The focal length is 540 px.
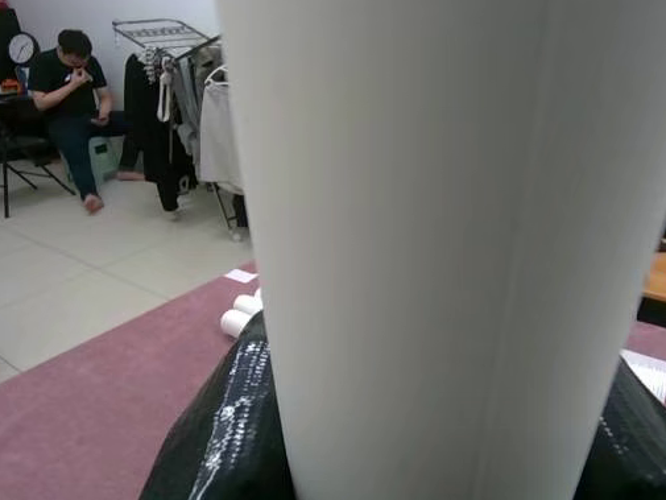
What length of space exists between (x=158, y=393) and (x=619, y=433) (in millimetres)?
482

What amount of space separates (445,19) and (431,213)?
0.016m

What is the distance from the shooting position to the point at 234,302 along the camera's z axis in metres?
0.599

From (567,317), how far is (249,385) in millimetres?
37

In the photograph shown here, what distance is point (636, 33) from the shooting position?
1.58 inches

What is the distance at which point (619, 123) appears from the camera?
0.144 feet

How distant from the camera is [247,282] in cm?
68.3

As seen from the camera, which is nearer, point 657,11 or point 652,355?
point 657,11

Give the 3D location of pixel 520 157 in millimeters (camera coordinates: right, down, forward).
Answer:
(16, -8, 45)

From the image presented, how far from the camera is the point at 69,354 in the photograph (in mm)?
556

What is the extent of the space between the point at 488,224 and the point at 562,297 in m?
0.012

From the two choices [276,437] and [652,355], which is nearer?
[276,437]

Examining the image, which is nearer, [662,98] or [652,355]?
[662,98]

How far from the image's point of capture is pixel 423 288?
5.2 centimetres

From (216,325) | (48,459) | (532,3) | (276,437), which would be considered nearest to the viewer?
(532,3)

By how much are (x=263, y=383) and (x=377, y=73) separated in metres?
0.039

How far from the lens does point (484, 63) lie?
42mm

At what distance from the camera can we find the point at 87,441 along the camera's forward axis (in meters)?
0.436

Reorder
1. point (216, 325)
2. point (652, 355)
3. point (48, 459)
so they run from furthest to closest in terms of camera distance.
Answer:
1. point (216, 325)
2. point (652, 355)
3. point (48, 459)

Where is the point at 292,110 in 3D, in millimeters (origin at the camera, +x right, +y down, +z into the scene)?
(-4, -13, 51)

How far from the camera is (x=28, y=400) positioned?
1.606 feet

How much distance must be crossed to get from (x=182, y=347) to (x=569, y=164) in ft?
1.811

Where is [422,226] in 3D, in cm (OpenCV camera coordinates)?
(0.8, -0.2, 4.9)
